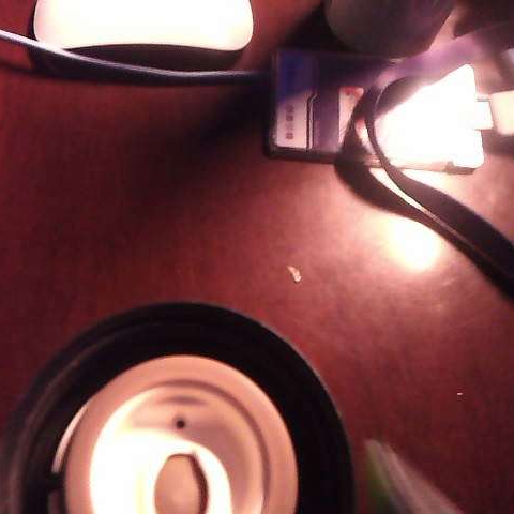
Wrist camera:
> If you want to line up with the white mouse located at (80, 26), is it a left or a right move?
left
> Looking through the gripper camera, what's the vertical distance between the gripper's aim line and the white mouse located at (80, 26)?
5.1 centimetres up
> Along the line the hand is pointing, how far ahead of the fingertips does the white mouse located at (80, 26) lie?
approx. 20.9 centimetres
